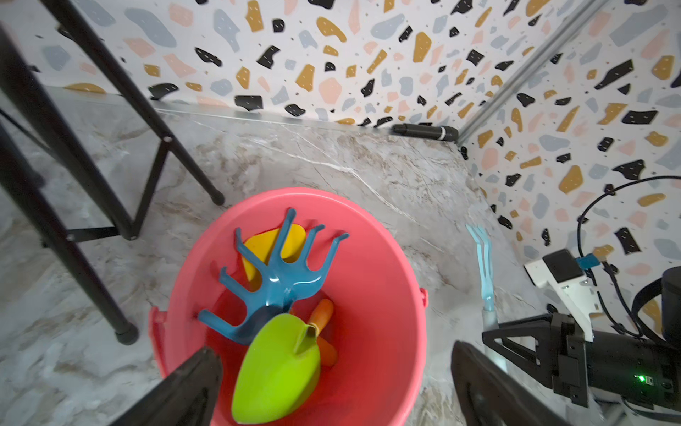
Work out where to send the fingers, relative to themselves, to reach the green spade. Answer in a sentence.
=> The move that takes the tool tip to the green spade, in its own frame, is 5 centimetres to the left, 10 centimetres down and 6 centimetres forward.
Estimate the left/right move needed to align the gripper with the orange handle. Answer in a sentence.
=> To be in line with the orange handle, the fingertips should slide 2 centimetres to the left.
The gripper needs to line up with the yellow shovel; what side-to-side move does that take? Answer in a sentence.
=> For the fingers to line up with the yellow shovel, the hand should shift 5 centimetres to the left.
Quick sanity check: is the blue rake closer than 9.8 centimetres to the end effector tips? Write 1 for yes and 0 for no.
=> 0
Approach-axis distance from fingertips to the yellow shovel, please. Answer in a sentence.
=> The gripper's remaining advance to be level with the yellow shovel is 17 centimetres.
